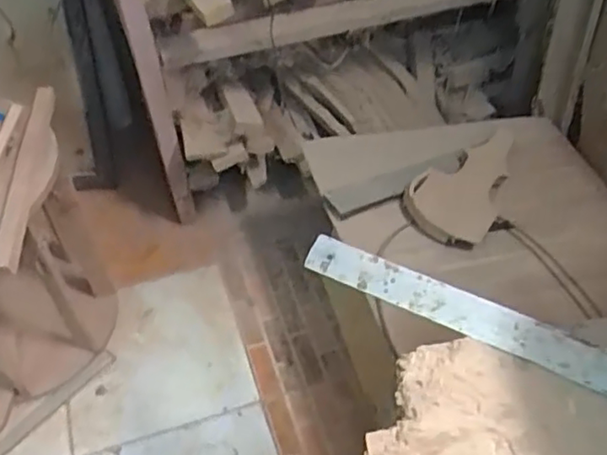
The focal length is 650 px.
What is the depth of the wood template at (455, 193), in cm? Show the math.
Edge pixels: (403, 204), (513, 142)
Actual size ≈ 26.0 cm
Apparent size = √((513 - 403)² + (204 - 142)²) = 126 px
Distance = focal length × actual size / apparent size = 650 × 26.0 / 126 = 134.1 cm
